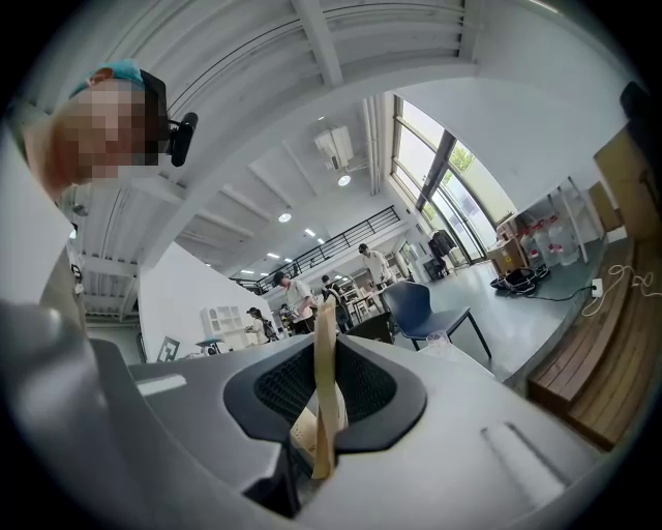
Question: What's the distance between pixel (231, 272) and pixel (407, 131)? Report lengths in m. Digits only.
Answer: 10.20

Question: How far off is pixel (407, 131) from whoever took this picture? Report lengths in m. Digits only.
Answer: 3.33

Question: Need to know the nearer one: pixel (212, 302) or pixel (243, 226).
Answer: pixel (212, 302)

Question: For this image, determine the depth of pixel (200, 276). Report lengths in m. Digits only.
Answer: 3.29

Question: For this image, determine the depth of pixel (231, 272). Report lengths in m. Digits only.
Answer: 8.19

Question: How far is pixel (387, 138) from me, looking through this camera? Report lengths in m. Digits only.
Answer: 4.01

